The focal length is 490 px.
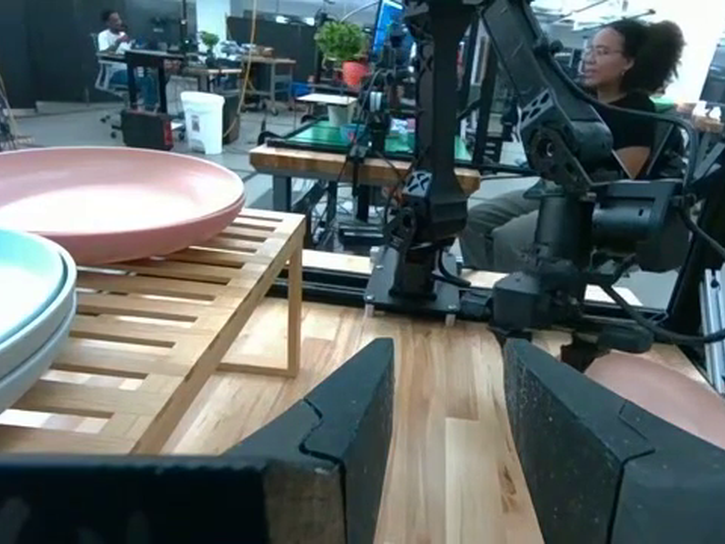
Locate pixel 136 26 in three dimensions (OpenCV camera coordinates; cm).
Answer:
(-199.4, -218.3, 455.1)

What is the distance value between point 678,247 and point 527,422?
39.2cm

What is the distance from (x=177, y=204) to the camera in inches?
15.44

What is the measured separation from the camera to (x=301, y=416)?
6.9cm

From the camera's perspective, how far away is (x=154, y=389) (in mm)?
219

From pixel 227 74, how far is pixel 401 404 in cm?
480.1

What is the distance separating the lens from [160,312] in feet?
0.906

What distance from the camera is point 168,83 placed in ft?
15.637

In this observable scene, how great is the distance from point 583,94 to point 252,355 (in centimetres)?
42.4

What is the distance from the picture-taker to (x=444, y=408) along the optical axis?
47.5 cm

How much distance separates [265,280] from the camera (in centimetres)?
34.2

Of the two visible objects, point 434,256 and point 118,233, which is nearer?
point 118,233

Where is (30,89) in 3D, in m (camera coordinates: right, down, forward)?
(-2.854, -1.576, 4.516)

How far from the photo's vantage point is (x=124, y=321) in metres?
0.264

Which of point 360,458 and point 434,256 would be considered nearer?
point 360,458

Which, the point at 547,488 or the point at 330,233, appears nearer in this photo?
the point at 547,488

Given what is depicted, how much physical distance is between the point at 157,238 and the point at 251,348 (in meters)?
0.265
